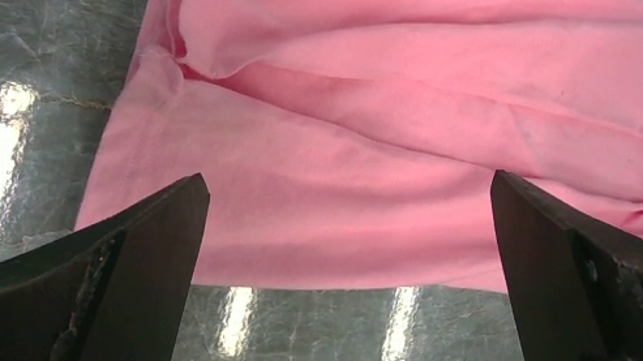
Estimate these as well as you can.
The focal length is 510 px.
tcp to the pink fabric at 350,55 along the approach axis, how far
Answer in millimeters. 113 millimeters forward.
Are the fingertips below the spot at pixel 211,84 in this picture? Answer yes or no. Yes.
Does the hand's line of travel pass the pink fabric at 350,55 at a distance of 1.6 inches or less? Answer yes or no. No
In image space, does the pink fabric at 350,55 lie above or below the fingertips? Above.
